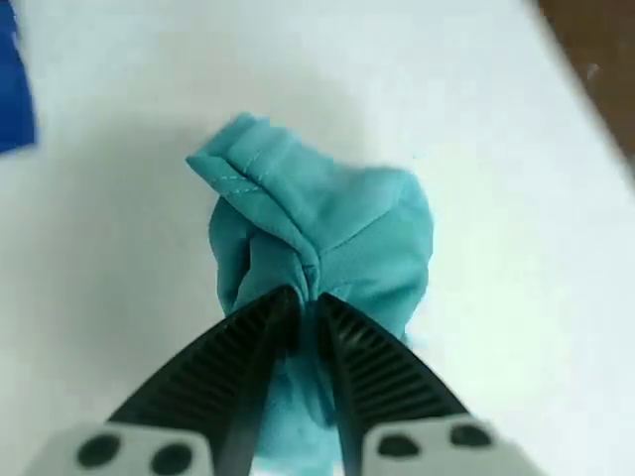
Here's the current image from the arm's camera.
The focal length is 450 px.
Prompt: What's the distance to the spot at pixel (6, 372) from the camera position?
Response: 9.2 in

Prompt: Compute the depth of the spot at pixel (508, 192) in camera coordinates.
Response: 12.6 in

Prompt: Say which is more distant from the camera: the spot at pixel (162, 356) or the spot at pixel (565, 66).
Response: the spot at pixel (565, 66)

Prompt: Depth to the spot at pixel (606, 278), please.
Response: 13.1 in

Prompt: I'm trying to tell which is farther from the camera, the spot at pixel (551, 185) or the spot at pixel (337, 366).
Response: the spot at pixel (551, 185)

Prompt: Estimate the real-world distance between the spot at pixel (337, 366) and the spot at pixel (565, 66).
Response: 13.4 in

